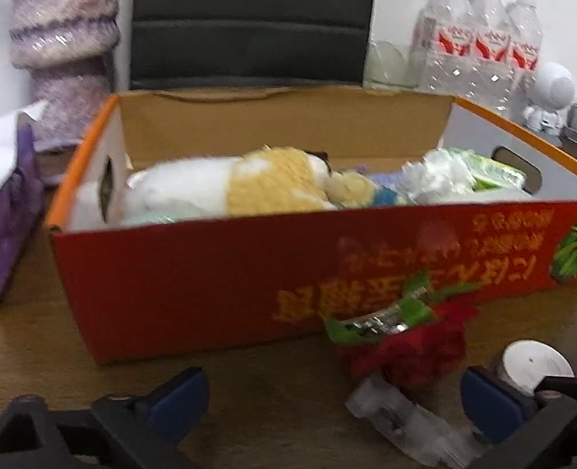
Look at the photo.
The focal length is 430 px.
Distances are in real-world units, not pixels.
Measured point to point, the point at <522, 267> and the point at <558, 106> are 19.5 in apart.
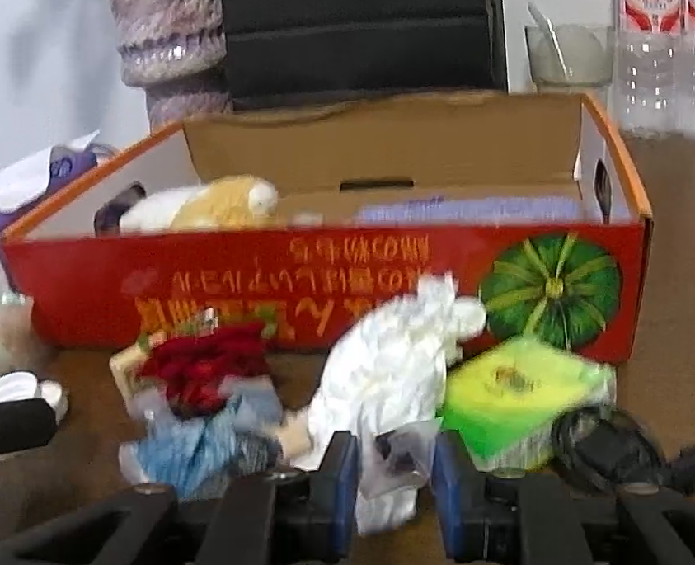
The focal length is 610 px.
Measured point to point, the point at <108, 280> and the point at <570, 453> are 9.0 in apart.
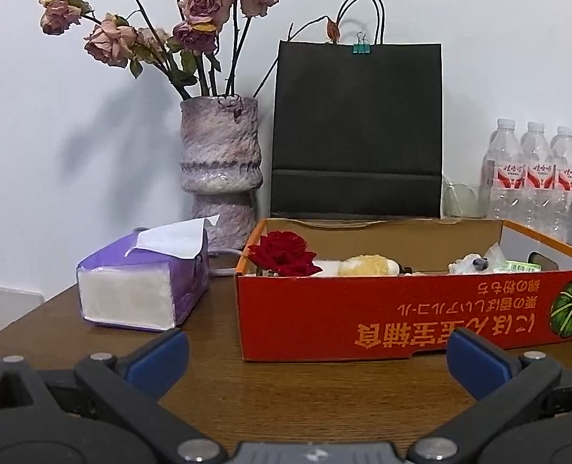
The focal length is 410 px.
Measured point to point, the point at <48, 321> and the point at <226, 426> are 10.0 in apart.
